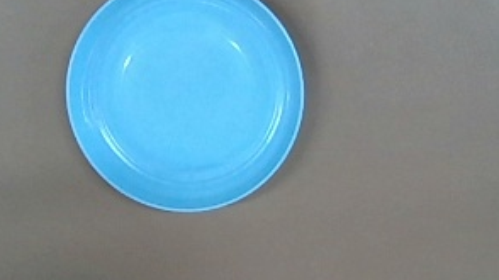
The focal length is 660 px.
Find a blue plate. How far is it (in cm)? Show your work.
Position in the image: (182, 90)
Edges: (65, 93), (304, 93)
Span in pixels = 304 − 65 = 239 px
Real span ≈ 20.0 cm
Distance = focal length × real span ÷ span in pixels = 660 × 20.0 ÷ 239 = 55.2 cm
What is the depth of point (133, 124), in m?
0.571
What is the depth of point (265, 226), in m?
0.587
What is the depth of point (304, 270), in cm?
59.2
